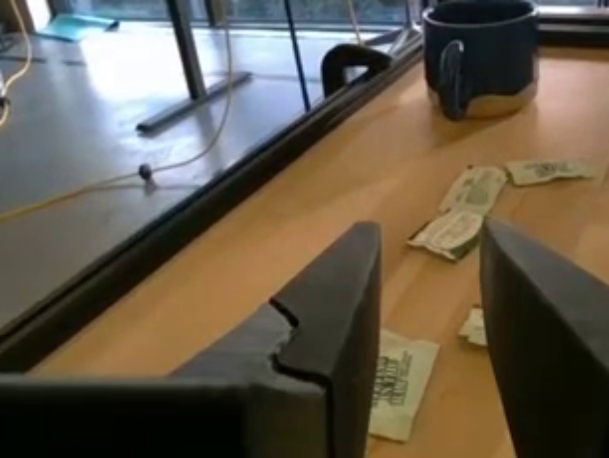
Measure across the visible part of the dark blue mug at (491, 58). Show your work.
Real span ≈ 9.9 cm
Opposite edges: (426, 58), (536, 58)
Apparent span = 536 − 426 = 110 px
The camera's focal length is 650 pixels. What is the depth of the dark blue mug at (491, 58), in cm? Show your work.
Distance from the camera = focal length × real span ÷ apparent span = 650 × 9.9 ÷ 110 = 58.5 cm
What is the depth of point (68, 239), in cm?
221.4
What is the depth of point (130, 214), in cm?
235.5
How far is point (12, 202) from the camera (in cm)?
248.8
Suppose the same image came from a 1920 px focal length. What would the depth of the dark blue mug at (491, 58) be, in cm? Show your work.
Distance from the camera = focal length × real span ÷ apparent span = 1920 × 9.9 ÷ 110 = 172.8 cm
